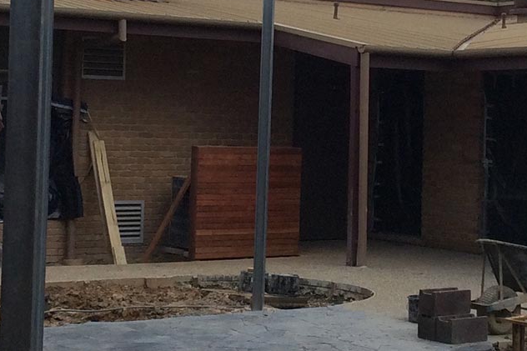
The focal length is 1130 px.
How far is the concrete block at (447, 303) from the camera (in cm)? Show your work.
Opposite edges: (418, 303), (471, 300)
True size ≈ 39.0 cm
Apparent size = √((471 − 418)² + (303 − 300)²) = 53 px
Depth = focal length × true size / apparent size = 1130 × 39.0 / 53 = 831.5 cm
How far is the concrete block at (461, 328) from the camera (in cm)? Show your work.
Opposite edges: (434, 331), (487, 327)
True size ≈ 37.5 cm
Apparent size = √((487 − 434)² + (331 − 327)²) = 53 px
Depth = focal length × true size / apparent size = 1130 × 37.5 / 53 = 799.5 cm
